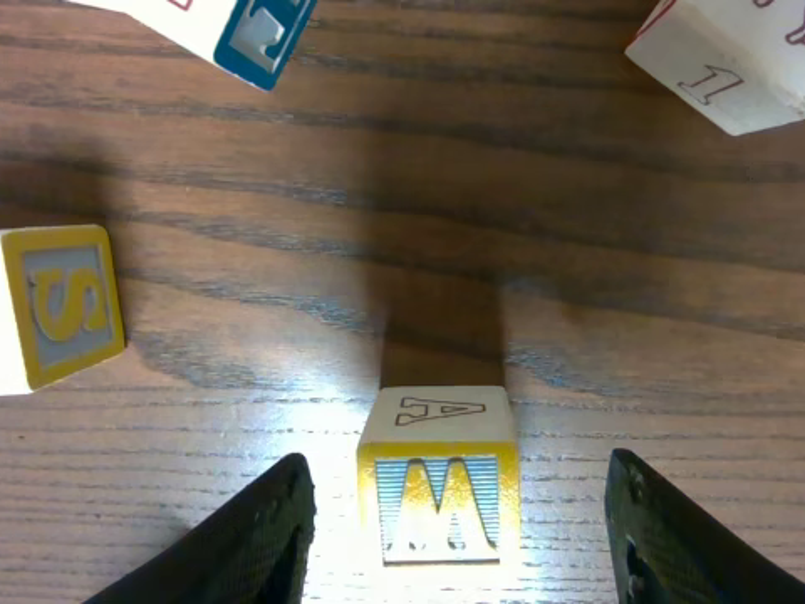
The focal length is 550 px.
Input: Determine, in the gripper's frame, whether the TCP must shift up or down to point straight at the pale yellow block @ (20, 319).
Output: up
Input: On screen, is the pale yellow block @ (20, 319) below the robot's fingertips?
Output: no
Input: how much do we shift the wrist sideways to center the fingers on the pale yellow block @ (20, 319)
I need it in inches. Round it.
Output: left by 3 inches
